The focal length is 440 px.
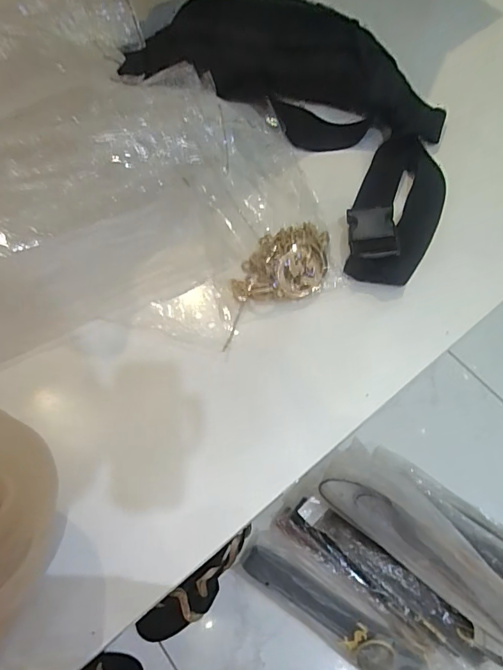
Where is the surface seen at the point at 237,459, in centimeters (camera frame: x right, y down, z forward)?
(-1.1, 10.0, 34.5)

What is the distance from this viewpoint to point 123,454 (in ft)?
1.150

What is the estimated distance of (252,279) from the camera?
0.417 metres

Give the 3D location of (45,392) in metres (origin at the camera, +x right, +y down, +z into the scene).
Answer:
(-0.176, 0.050, 0.373)

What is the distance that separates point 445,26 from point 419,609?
719 millimetres

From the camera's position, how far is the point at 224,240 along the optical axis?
443 mm

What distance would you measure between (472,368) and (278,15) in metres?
0.551

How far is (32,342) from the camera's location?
387 millimetres

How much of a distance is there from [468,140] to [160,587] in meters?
0.560

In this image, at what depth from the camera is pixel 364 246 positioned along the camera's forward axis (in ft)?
1.362

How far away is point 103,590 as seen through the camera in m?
0.304

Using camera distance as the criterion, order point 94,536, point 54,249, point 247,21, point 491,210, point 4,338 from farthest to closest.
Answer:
point 247,21
point 491,210
point 54,249
point 4,338
point 94,536

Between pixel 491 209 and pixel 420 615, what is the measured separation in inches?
17.98

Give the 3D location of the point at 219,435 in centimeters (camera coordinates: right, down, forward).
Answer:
(-2.6, 8.3, 35.7)

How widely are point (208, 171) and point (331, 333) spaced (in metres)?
0.199

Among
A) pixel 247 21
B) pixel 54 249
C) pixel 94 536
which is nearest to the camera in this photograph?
pixel 94 536

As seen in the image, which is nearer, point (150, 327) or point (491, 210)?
point (150, 327)

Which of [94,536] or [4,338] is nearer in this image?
[94,536]

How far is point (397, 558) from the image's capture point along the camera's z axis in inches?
18.76

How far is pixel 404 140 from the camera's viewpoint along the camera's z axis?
0.482 meters

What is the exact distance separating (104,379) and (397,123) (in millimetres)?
396

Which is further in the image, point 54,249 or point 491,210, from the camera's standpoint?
point 491,210

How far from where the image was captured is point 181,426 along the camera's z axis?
0.363 m
